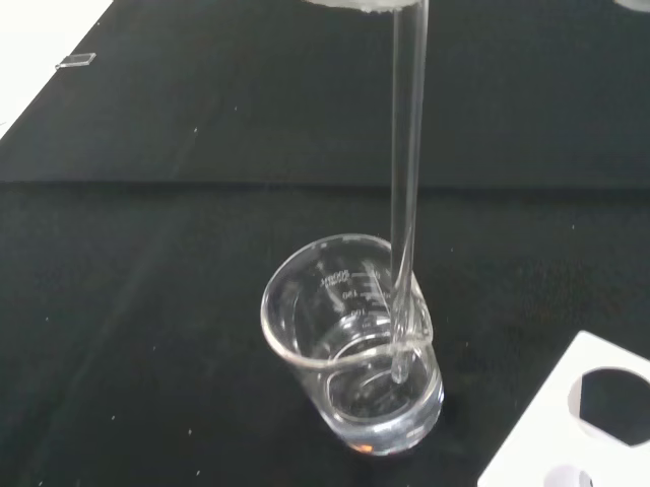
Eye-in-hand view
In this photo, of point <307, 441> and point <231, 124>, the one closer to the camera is point <307, 441>.
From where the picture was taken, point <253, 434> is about 34.1 centimetres away.
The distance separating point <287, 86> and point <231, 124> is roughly 6.1 centimetres.
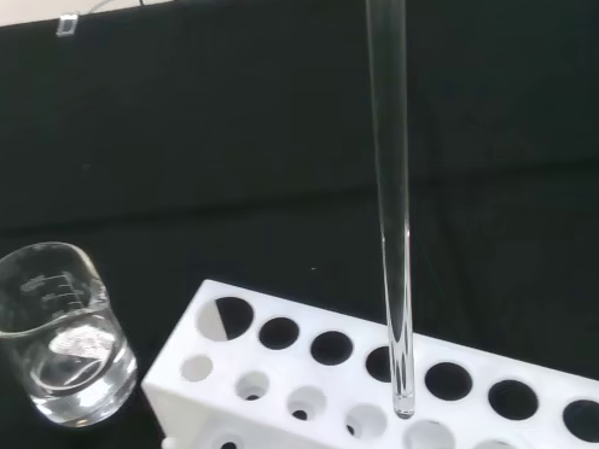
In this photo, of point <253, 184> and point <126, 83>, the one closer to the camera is point <253, 184>.
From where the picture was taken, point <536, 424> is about 31.8 centimetres away.
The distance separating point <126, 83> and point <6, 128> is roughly 12.0 centimetres.
